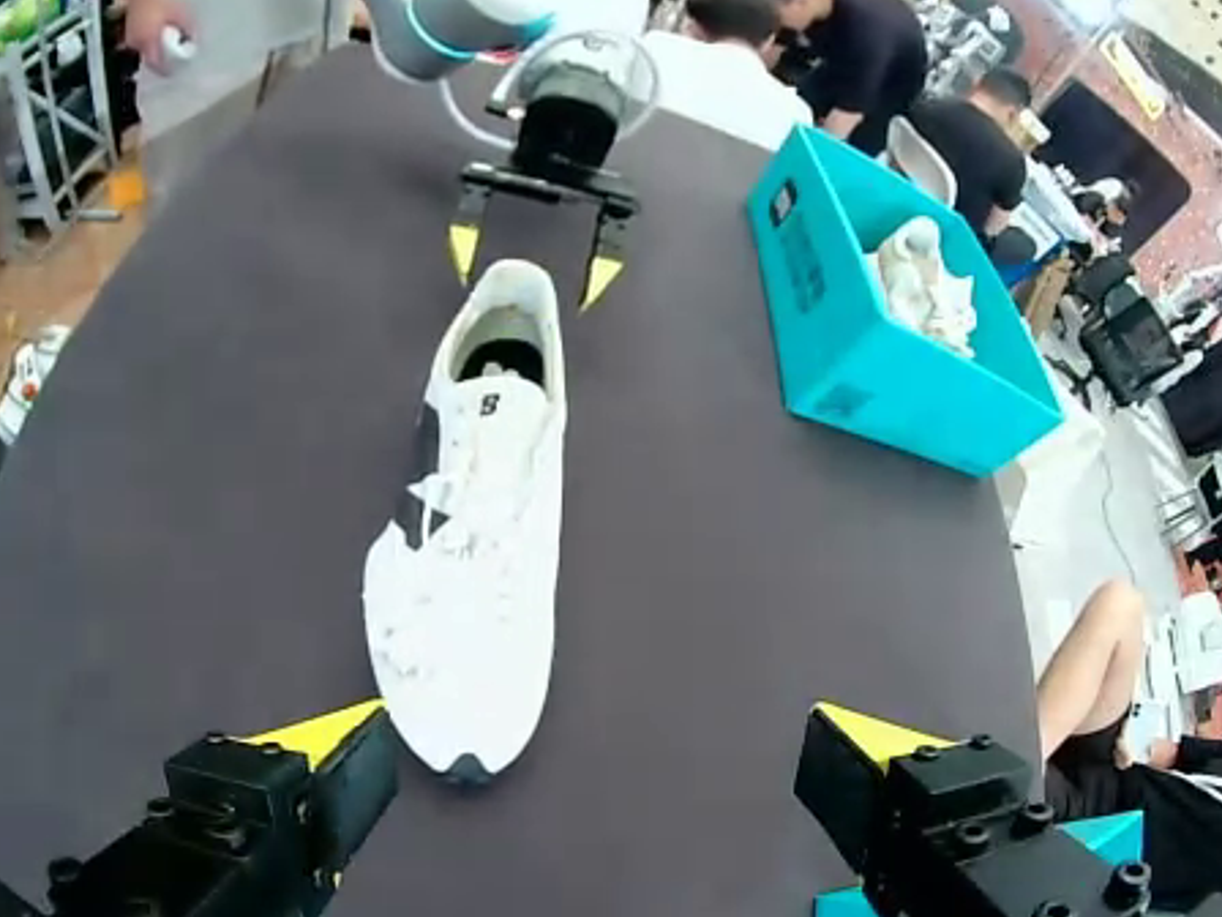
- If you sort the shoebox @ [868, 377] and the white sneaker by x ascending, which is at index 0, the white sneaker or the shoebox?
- the white sneaker
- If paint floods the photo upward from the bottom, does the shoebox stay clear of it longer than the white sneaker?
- yes
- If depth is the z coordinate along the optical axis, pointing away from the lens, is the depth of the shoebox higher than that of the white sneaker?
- yes
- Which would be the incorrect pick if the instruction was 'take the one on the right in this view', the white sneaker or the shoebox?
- the white sneaker
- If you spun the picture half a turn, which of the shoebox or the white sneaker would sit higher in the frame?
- the white sneaker
